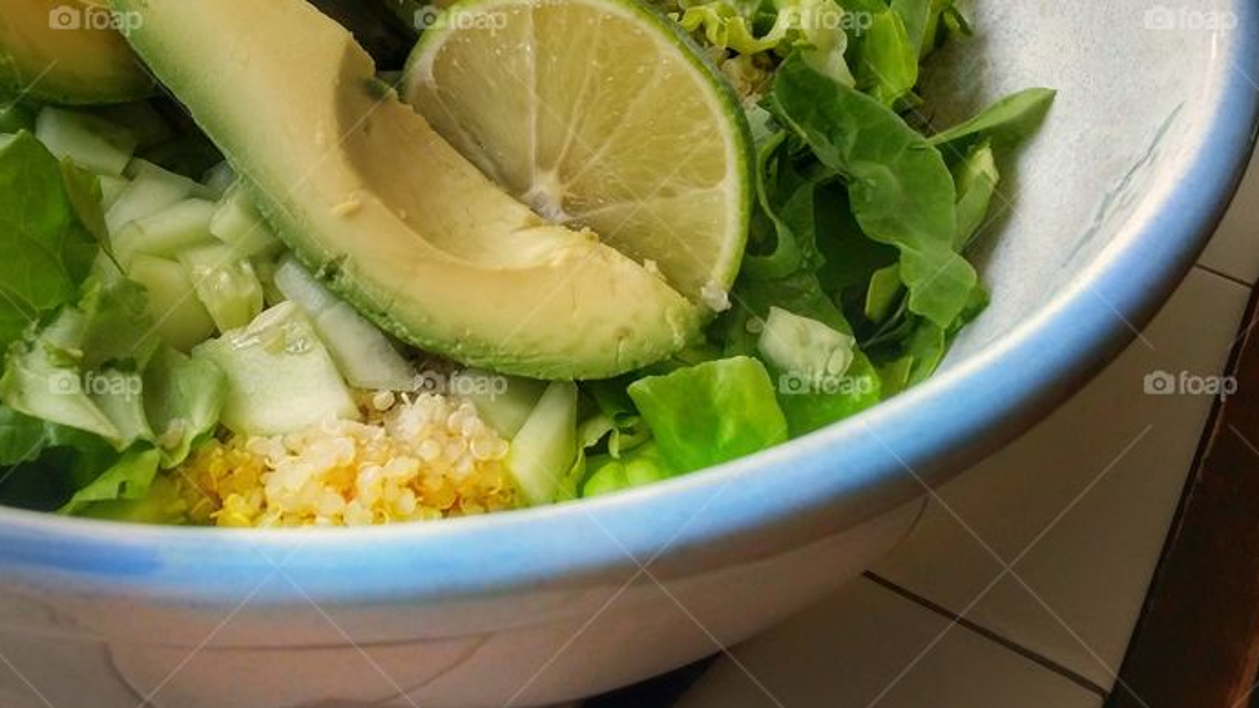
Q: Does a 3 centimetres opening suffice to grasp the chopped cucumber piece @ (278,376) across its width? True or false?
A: True
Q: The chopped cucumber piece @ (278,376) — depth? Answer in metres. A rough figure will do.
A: 0.29
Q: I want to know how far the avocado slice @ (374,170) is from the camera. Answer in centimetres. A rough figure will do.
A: 30
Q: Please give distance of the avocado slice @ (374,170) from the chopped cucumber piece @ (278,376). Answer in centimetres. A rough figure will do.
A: 3
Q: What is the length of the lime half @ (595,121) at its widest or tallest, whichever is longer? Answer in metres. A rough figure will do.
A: 0.05
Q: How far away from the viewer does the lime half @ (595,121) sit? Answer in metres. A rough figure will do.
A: 0.31
